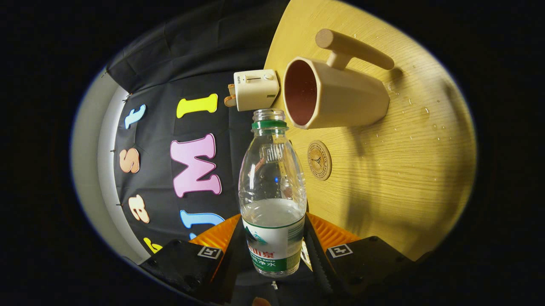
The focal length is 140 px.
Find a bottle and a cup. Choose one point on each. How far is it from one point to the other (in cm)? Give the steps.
Bottle: pixel (271, 179), depth ≈ 10.0 cm
Cup: pixel (335, 97), depth ≈ 8.9 cm
Gap in the image plane ≈ 8.6 cm
Depth gap = 10.0 - 8.9 = 1.1 cm
Total distance = √(gap in the image plane² + depth gap²) = √(8.6² + 1.1²) = 8.7 cm
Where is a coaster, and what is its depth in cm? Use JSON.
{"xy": [318, 156], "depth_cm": 29.4}
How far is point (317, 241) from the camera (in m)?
0.083
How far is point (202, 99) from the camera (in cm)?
73.9
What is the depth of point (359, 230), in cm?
18.1
